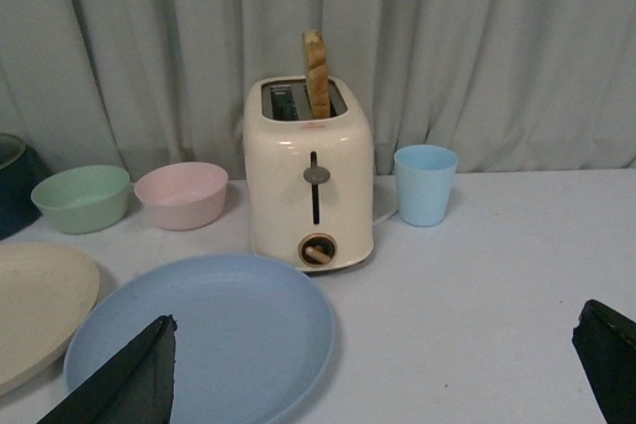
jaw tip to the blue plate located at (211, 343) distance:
374 millimeters
